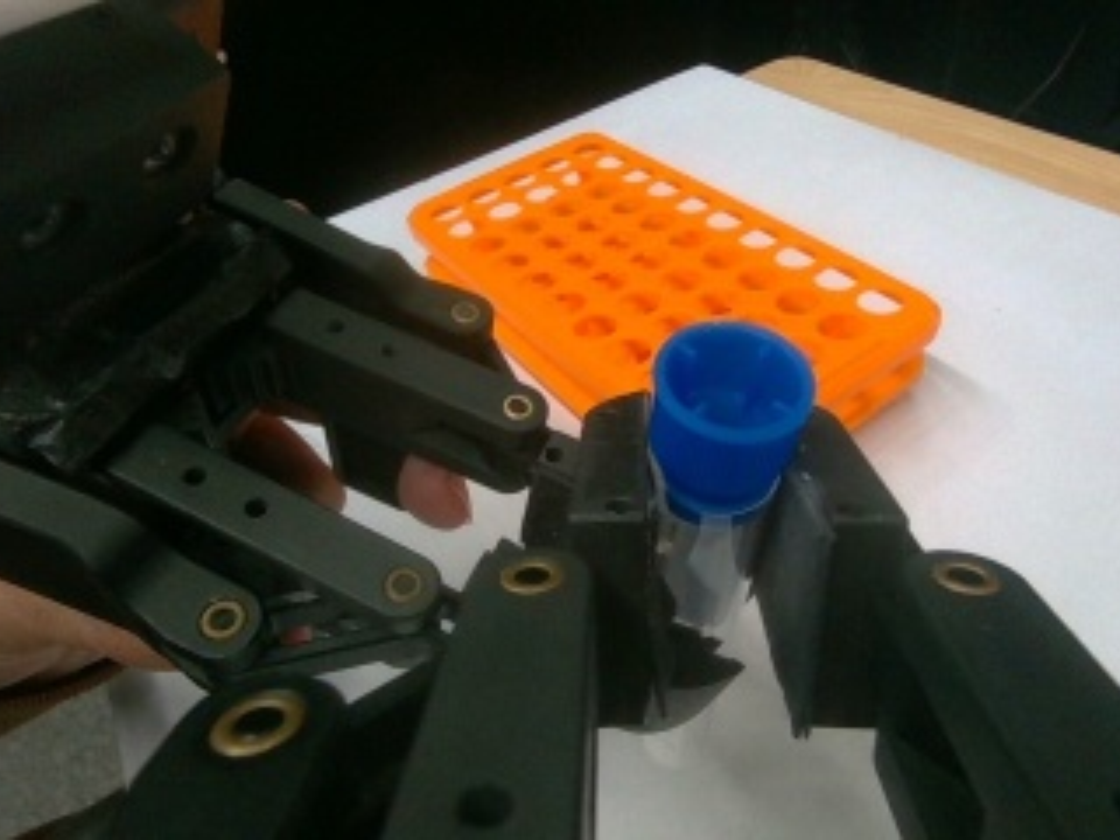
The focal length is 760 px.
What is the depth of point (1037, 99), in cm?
139.6
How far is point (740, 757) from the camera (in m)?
0.227
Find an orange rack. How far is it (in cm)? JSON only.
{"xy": [610, 253], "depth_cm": 34.4}
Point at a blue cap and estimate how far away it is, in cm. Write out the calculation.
Position in the image: (736, 379)
Endpoints: (731, 323), (731, 516)
Size in pixels = 516 - 323 = 193 px
Actual size ≈ 2.2 cm
Depth = focal length · actual size / size in pixels = 760 · 2.2 / 193 = 8.7 cm
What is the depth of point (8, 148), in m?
0.091
